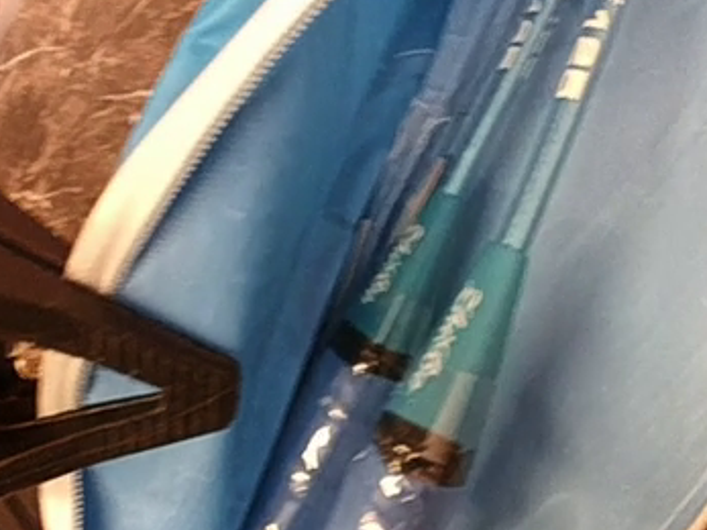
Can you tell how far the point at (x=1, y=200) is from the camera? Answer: I'd say 5.7in.
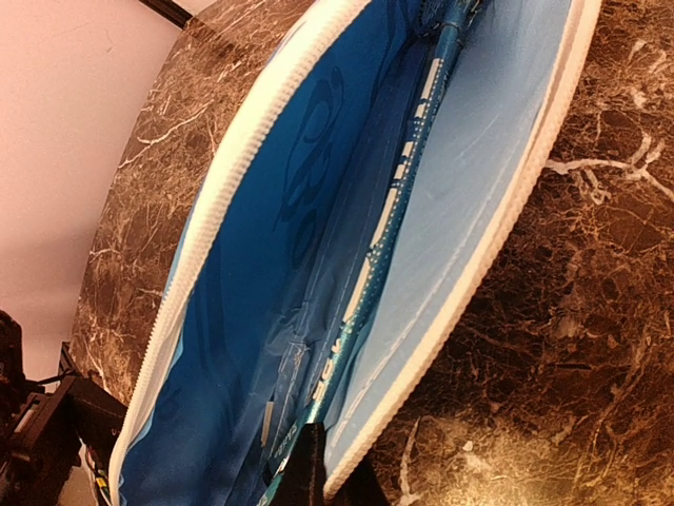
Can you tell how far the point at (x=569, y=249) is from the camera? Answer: I'd say 6.0in.
